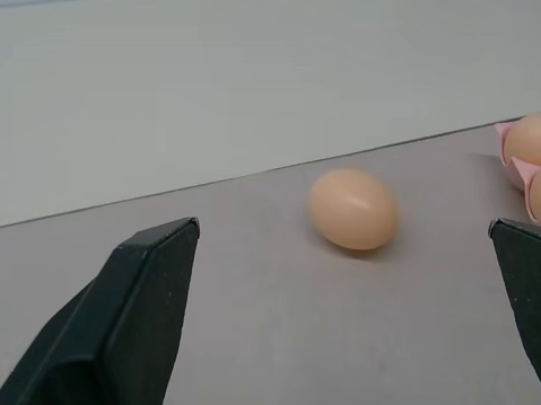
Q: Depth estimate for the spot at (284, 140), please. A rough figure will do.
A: Around 31 cm
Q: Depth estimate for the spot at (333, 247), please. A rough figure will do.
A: Around 23 cm
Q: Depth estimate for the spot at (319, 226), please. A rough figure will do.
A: Around 23 cm
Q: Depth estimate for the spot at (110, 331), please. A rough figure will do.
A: Around 6 cm
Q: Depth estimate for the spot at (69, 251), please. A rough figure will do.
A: Around 25 cm
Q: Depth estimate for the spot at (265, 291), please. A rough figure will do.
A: Around 21 cm
